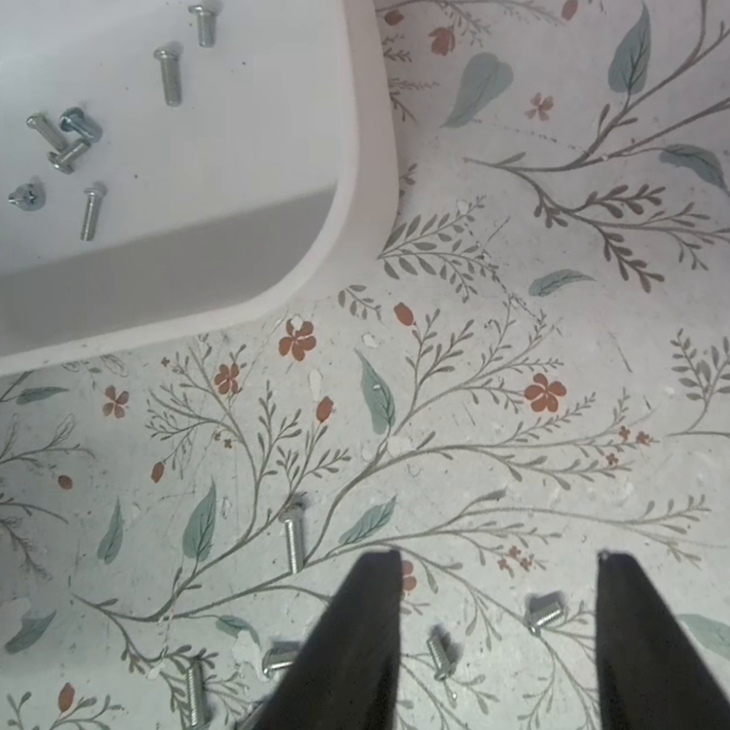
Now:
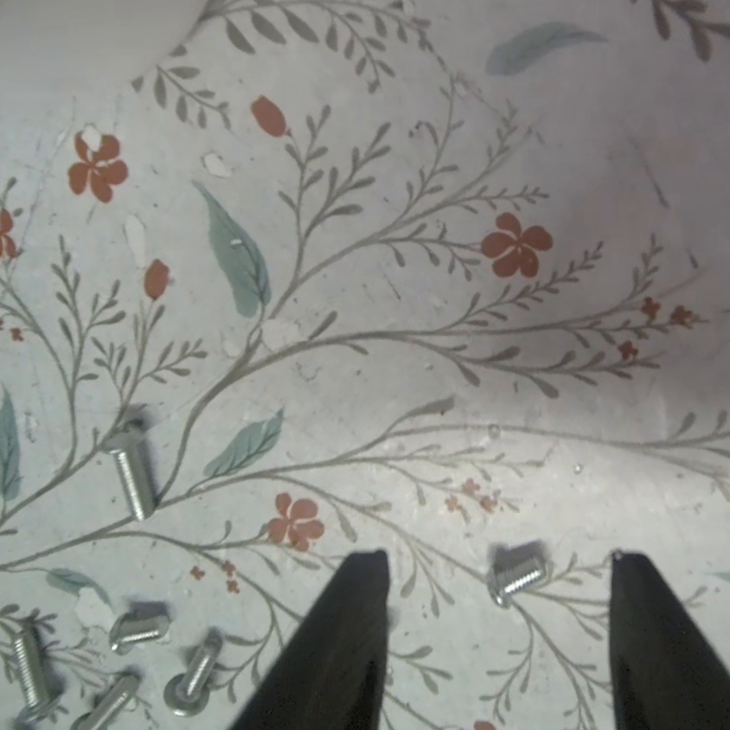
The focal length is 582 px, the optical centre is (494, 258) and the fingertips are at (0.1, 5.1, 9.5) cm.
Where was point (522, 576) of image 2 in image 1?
[547, 614]
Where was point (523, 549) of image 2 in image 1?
[548, 597]
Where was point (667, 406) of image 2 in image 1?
[637, 496]
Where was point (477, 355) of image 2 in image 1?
[520, 461]
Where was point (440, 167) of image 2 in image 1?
[501, 345]
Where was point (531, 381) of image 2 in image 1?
[553, 479]
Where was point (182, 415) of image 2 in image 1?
[329, 500]
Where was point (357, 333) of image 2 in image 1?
[447, 445]
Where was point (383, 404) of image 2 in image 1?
[460, 493]
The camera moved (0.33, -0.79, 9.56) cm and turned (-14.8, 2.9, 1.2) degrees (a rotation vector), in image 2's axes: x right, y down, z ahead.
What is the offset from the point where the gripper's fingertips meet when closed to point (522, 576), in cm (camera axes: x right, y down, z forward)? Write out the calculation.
In image 1: (547, 614)
Lens distortion: small
Without the rotation = (547, 614) rotated by (14.8, -2.9, -1.2) degrees = (518, 431)
Shift in y = 431 − 576 = -145 px
Pixels from centre = 431 − 258 = 173 px
Depth = (focal length × move down − pixels from centre × move ahead) / shift = (582 × (-0.79) − 173 × 9.56) / (-145) = (-459.78 − 1653.88) / (-145) = -2113.66 / (-145) = 14.6 cm
Right of the camera ≈ 0.7 cm
Down from the camera ≈ 7.5 cm
From the fingertips = (right, down, depth) − fingertips = (0.7, 7.5, 14.6) − (0.1, 5.1, 9.5) = (0.6, 2.4, 5.1) cm
Between the fingers? no
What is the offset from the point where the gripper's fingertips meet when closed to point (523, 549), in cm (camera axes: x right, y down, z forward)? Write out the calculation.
In image 1: (548, 597)
Lens distortion: small, but non-square pixels can throw off triangulation
Estimated depth ≈ 13.9 cm
Right of the camera ≈ 0.7 cm
Down from the camera ≈ 6.5 cm
From the fingertips = (right, down, depth) − fingertips = (0.7, 6.5, 13.9) − (0.1, 5.1, 9.5) = (0.6, 1.4, 4.4) cm
Between the fingers? no
